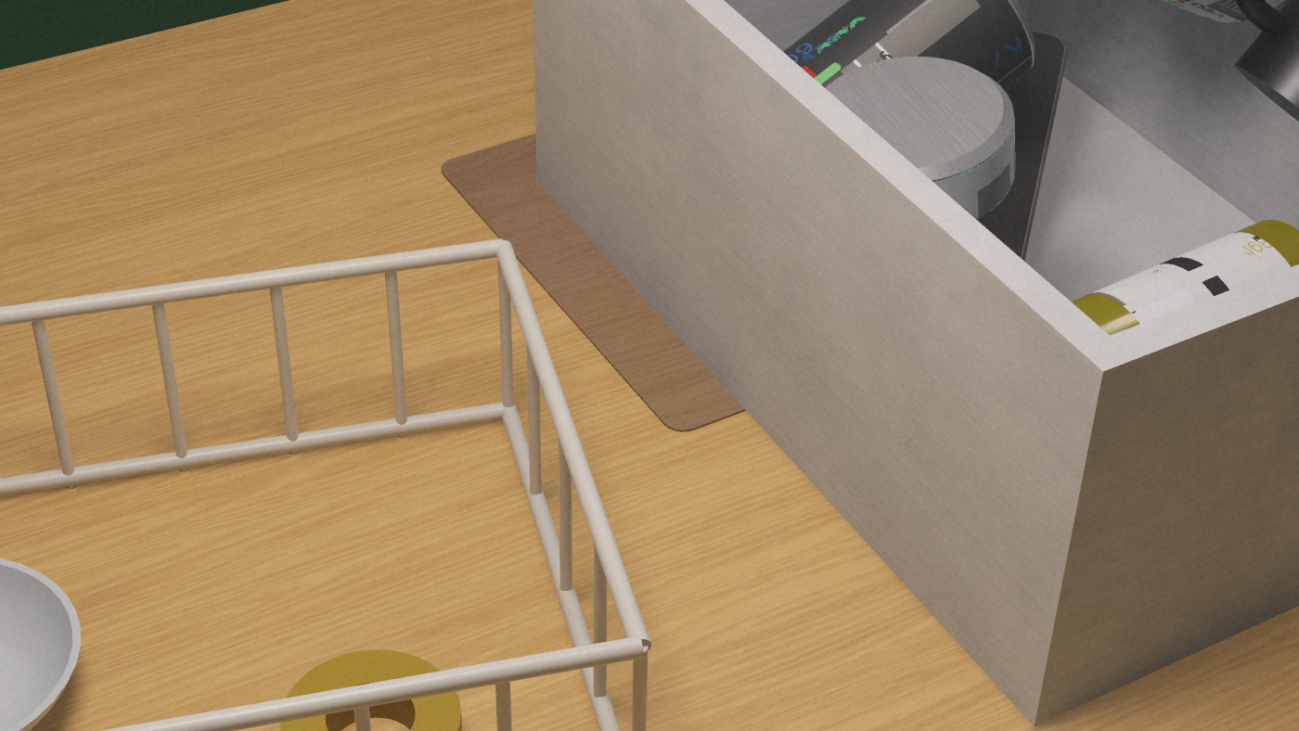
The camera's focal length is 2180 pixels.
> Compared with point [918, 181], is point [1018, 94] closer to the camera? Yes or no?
No
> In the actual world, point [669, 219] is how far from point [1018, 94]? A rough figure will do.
8 inches
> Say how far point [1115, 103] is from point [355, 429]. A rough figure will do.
17 inches
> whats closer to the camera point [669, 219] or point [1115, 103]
Point [669, 219]
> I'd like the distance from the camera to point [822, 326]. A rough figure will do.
34 inches
